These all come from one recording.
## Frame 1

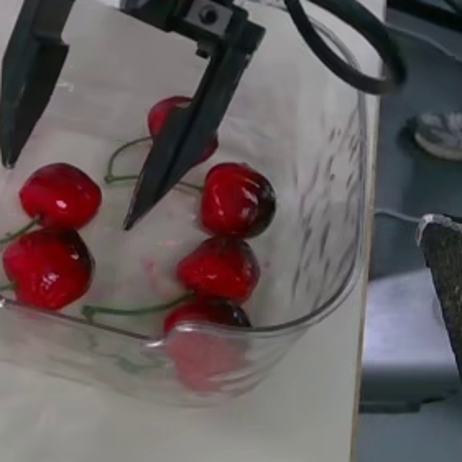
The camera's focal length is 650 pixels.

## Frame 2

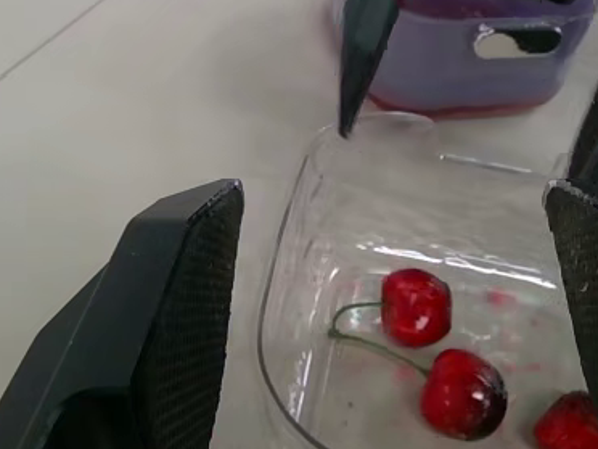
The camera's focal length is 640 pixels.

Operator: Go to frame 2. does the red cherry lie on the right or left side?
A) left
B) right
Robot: B) right
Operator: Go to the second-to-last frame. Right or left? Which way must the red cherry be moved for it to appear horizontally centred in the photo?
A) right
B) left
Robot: A) right
